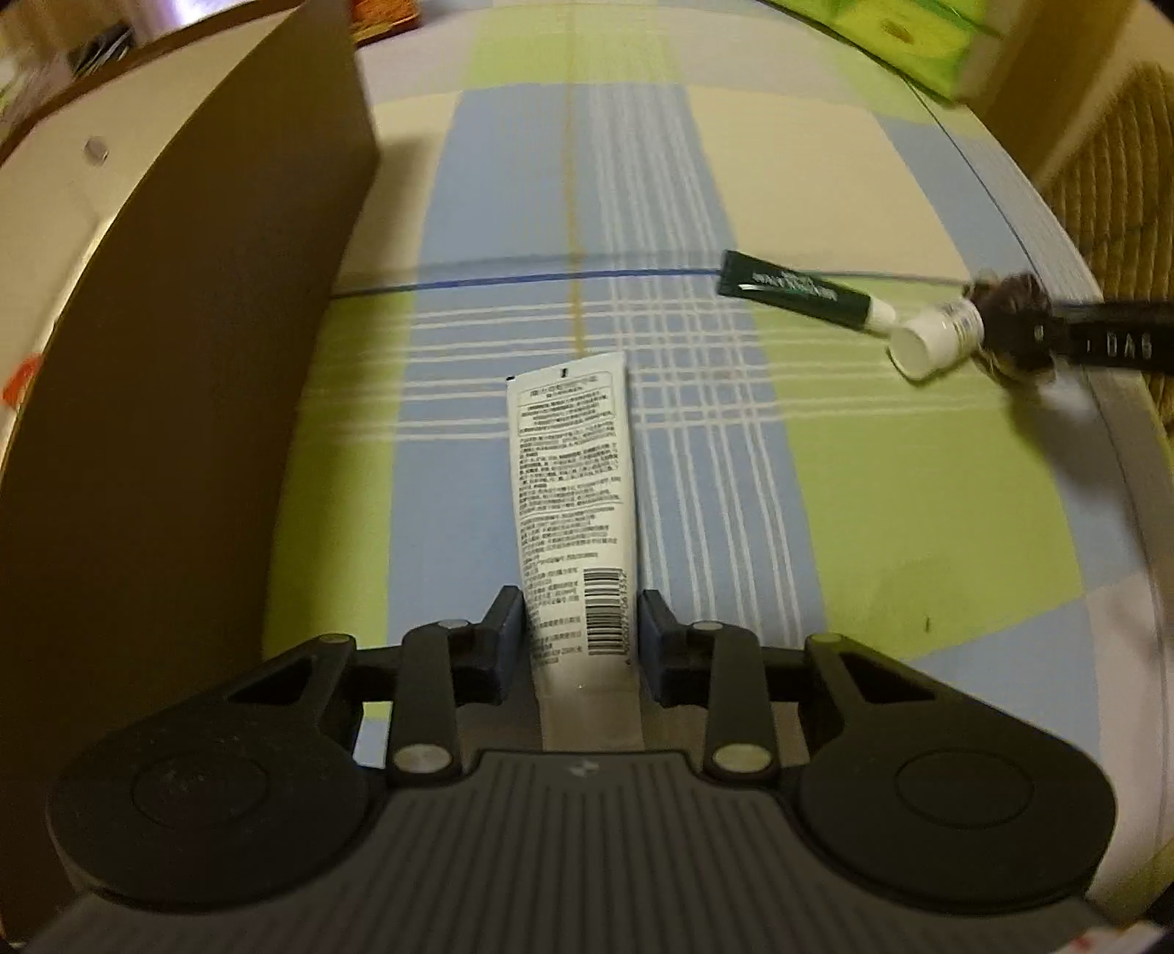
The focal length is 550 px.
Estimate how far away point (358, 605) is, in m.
0.158
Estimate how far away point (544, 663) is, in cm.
13.9
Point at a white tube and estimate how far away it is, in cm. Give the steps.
Pixel: (573, 500)
Edge pixels: (519, 557), (636, 550)
Apparent size = sqrt((636 - 519)**2 + (557 - 550)**2) = 117 px
Real size ~ 3.3 cm
Depth = focal length * real size / apparent size = 550 * 3.3 / 117 = 15.5 cm
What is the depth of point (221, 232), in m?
0.125
